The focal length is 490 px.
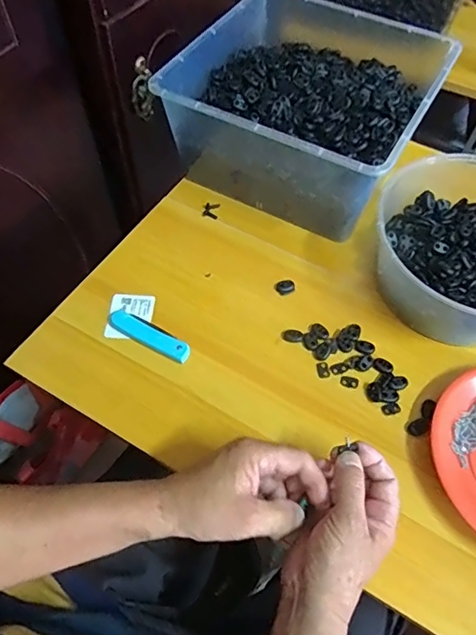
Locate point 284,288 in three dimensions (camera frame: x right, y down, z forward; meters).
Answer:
(0.056, -0.035, 0.588)

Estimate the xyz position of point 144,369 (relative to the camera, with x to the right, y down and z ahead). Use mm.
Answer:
(-102, 57, 540)

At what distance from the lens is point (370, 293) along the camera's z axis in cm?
60.3

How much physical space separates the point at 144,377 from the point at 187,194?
275 millimetres

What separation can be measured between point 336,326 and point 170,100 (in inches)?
12.80

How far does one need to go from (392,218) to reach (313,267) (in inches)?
4.35

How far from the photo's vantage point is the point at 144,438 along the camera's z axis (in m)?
0.492

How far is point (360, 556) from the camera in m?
0.357

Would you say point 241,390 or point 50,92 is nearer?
point 241,390

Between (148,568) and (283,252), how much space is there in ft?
1.275

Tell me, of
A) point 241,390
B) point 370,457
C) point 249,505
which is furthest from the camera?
point 241,390

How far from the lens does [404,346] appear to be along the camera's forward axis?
55.4 cm

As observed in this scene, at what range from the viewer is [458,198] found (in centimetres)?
62.9

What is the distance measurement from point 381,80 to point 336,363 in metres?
0.403

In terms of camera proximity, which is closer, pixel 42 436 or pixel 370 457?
pixel 370 457

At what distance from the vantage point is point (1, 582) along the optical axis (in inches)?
14.29

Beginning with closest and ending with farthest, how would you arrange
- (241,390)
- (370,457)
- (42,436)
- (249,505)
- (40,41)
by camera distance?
1. (249,505)
2. (370,457)
3. (241,390)
4. (40,41)
5. (42,436)

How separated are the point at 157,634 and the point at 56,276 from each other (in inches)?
21.44

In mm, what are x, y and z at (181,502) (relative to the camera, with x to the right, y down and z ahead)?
(-42, 137, 363)

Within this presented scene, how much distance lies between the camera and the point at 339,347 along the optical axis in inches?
21.43

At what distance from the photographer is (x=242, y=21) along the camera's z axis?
69.9cm

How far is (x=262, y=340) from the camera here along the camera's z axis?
1.820 ft

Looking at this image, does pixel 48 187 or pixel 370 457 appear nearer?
pixel 370 457
